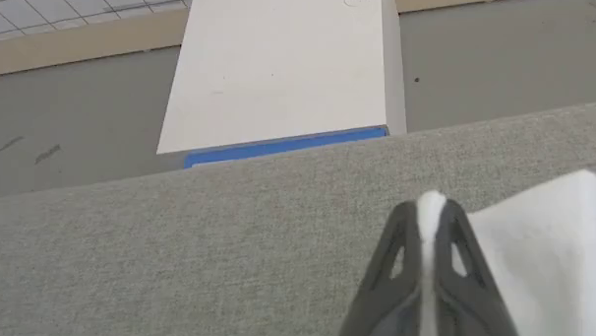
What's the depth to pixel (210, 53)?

530 mm

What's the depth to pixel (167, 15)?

712 mm

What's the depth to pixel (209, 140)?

472 mm

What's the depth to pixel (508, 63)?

573 mm

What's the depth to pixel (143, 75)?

775 mm

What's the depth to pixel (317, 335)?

135 mm

